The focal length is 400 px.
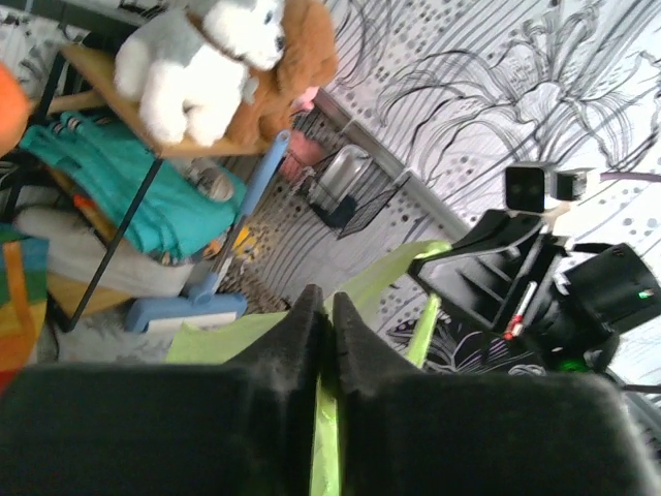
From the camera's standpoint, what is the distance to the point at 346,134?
0.855m

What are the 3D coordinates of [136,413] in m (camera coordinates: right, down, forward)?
(-0.016, 0.013, 0.034)

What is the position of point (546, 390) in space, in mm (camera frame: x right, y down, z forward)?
(19, 12, 34)

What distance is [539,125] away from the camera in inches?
27.82

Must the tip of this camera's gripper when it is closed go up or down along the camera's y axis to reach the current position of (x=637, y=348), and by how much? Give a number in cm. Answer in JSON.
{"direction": "down", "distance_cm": 15.2}

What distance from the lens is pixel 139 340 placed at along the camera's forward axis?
0.709 meters

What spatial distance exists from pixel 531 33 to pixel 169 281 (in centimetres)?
76.9

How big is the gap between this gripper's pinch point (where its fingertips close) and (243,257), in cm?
89.6

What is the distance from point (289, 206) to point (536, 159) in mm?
548

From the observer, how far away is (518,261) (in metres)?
0.293

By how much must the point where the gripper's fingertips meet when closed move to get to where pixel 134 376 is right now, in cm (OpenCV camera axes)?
(-1.5, -0.5, -11.5)

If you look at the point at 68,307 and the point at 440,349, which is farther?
the point at 440,349

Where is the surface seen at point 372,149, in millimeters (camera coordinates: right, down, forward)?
(86, -218, 833)

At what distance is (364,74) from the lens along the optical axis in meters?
0.837

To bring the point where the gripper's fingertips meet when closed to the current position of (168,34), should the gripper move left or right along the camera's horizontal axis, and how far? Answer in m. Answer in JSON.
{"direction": "left", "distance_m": 0.183}

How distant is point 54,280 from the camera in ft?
2.112

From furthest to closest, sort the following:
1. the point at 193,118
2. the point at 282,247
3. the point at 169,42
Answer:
the point at 282,247 → the point at 193,118 → the point at 169,42

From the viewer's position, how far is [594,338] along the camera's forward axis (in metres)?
0.331

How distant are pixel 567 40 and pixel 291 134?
1.677ft

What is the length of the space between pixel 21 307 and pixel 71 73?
13.54 inches

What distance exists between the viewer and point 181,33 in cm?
45.1

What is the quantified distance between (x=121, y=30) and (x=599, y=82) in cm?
73.8

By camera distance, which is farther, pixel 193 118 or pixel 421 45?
pixel 421 45

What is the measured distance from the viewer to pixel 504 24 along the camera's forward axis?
0.702 meters

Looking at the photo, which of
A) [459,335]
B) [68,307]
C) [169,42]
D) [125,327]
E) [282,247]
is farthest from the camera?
[282,247]

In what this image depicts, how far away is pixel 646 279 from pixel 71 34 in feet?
2.304

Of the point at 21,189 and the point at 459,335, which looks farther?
the point at 459,335
